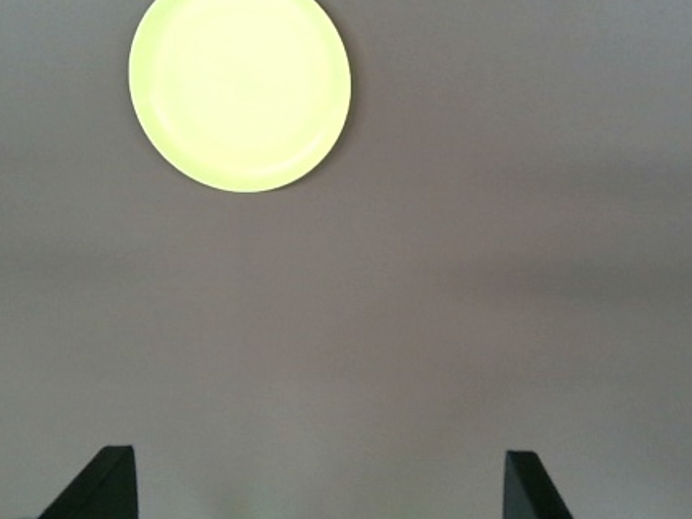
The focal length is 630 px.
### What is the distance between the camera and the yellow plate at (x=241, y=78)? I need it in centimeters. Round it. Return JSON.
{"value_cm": 54}

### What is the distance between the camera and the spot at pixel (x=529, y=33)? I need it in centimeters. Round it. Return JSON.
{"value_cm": 52}

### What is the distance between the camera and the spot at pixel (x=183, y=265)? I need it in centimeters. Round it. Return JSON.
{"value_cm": 60}

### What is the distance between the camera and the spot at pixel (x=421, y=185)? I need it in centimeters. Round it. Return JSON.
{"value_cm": 57}

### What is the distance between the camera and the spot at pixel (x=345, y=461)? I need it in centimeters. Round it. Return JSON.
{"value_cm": 68}

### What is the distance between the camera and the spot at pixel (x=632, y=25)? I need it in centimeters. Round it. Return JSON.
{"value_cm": 51}

